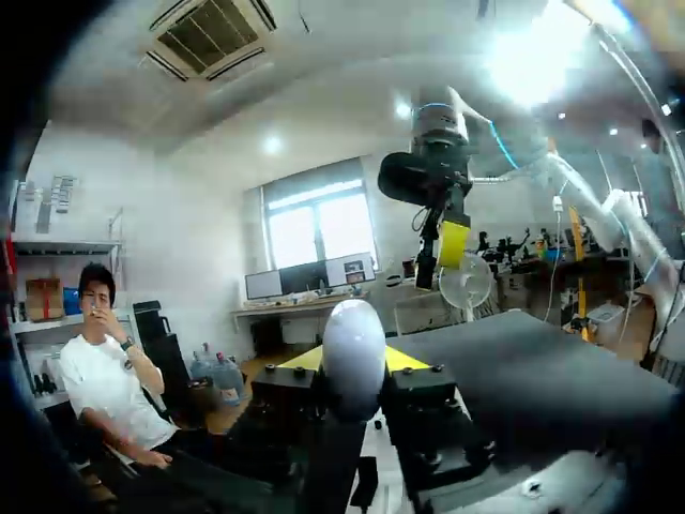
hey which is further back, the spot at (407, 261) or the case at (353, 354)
The spot at (407, 261) is further.
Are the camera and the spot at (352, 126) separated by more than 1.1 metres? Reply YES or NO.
YES
